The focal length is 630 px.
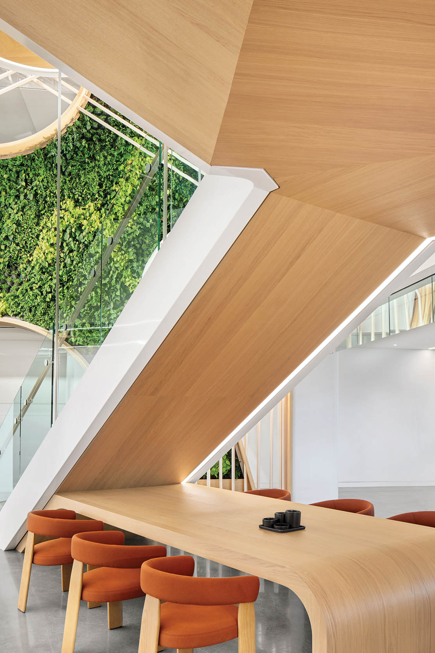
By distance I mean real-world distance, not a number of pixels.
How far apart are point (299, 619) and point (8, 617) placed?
2355mm

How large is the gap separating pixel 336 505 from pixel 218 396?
1.65 meters

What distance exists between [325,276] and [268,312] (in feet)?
1.79

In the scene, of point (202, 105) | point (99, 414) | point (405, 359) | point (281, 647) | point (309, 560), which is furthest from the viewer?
point (405, 359)

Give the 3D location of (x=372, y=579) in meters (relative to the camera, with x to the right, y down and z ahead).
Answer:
(0.91, 1.47, 3.66)

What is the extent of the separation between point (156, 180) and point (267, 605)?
12.8 feet

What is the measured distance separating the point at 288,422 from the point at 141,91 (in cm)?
746

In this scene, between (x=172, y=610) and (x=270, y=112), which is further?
(x=172, y=610)

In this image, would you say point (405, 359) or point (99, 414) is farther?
point (405, 359)

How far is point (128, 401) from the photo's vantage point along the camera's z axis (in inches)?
226

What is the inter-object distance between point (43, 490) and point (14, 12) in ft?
16.9

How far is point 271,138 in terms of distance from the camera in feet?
11.0

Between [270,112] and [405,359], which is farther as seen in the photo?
[405,359]

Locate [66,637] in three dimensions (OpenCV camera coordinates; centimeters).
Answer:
(-102, 211, 435)

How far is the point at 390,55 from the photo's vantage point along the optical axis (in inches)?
105

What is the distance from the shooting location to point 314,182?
387cm

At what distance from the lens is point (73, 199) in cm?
1586

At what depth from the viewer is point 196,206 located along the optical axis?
479 centimetres

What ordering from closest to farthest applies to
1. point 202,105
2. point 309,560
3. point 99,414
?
point 202,105, point 309,560, point 99,414

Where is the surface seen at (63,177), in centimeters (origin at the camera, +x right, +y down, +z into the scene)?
(-393, -380, 1624)

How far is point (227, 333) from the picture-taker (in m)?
5.26

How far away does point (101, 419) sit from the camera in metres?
5.86

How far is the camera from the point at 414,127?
321 cm
